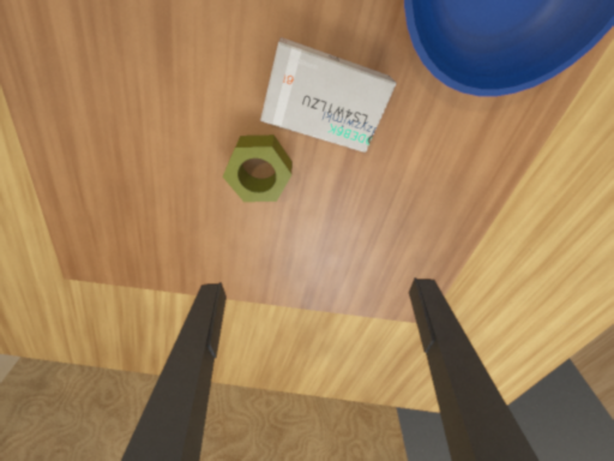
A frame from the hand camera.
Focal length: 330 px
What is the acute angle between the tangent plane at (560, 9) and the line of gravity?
48 deg
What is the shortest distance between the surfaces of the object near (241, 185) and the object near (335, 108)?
1.1 centimetres
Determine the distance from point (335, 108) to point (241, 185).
6.3 centimetres
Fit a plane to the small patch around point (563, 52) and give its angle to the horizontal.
63 deg
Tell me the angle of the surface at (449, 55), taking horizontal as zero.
51 deg
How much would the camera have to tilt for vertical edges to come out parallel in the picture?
53 deg
